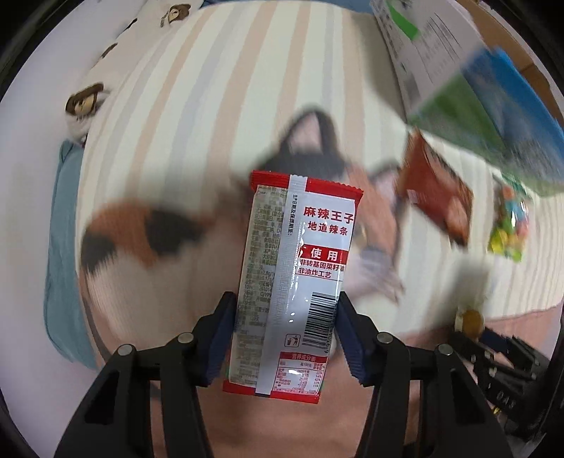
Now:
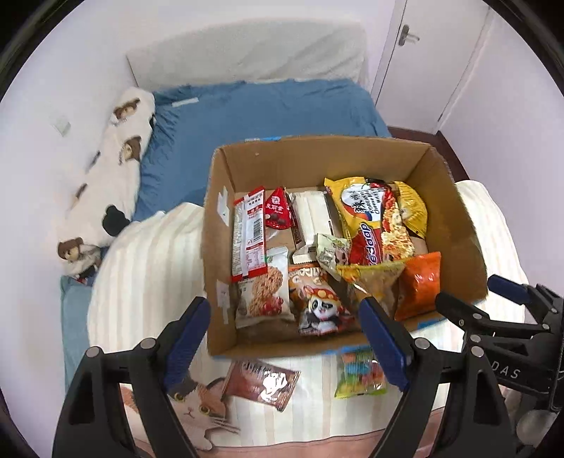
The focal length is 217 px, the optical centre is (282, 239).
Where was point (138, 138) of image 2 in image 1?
[187, 5]
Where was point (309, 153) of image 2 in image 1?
out of view
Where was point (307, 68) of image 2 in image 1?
out of view
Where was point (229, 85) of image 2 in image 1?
out of view
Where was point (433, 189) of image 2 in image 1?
out of view
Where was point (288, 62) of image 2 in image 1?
out of view
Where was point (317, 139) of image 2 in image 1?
out of view
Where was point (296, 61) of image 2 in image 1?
out of view
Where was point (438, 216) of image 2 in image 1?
out of view
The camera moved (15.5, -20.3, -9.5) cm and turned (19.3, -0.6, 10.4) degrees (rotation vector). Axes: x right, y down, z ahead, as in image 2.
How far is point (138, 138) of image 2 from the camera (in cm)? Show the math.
Same point in image 1: (187, 5)
Lens distortion: too large to triangulate
Depth by eye ≈ 80.0 cm
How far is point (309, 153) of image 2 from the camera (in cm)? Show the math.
Same point in image 1: out of view, so can't triangulate
Depth by eye ≈ 28.2 cm
